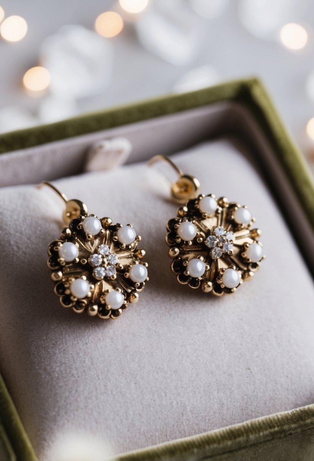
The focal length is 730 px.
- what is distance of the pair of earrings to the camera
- It's roughly 0.117 meters from the lens.
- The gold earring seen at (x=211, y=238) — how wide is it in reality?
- It measures about 0.016 meters.
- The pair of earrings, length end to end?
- close to 0.035 meters
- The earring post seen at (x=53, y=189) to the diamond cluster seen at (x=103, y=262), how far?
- approx 0.017 meters
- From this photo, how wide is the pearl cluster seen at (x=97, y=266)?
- 0.017 meters, roughly.
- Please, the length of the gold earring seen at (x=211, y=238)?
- Probably 0.025 meters.
